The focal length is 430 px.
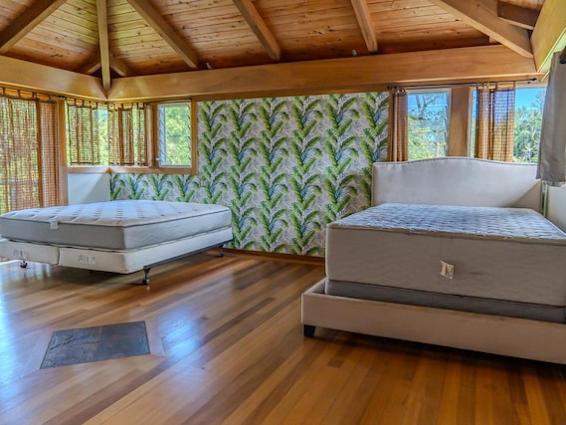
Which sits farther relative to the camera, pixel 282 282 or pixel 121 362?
pixel 282 282

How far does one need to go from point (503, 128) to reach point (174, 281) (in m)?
3.64

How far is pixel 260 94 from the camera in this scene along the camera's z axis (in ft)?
17.9

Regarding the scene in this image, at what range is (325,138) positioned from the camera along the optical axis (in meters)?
5.12

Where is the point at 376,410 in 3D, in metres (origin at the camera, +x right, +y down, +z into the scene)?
(0.44, 0.93, 2.03)

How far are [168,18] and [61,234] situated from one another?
108 inches

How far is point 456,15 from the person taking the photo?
370 centimetres

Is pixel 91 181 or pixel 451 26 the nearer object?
pixel 451 26

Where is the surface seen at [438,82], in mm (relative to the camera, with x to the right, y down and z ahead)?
(1637, -1374, 4520)

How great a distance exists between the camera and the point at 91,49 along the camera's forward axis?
5.79 m

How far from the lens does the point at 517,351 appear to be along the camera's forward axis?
239cm

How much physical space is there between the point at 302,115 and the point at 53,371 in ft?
12.4

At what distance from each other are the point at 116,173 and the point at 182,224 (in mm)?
2442

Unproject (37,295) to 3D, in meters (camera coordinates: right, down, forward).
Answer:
(-2.15, 0.72, 3.84)

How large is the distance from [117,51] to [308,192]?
327cm

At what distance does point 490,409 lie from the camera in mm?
2033

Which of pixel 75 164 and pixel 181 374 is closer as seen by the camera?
pixel 181 374

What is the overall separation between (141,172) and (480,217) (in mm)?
4714

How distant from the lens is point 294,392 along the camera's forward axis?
2.20 metres

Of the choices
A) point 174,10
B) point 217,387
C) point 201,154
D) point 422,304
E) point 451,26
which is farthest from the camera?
point 201,154

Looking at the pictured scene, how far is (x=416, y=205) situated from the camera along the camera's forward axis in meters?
4.39

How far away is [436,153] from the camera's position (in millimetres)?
4699

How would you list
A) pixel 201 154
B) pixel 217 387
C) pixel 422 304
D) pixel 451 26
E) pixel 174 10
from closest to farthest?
pixel 217 387 → pixel 422 304 → pixel 451 26 → pixel 174 10 → pixel 201 154
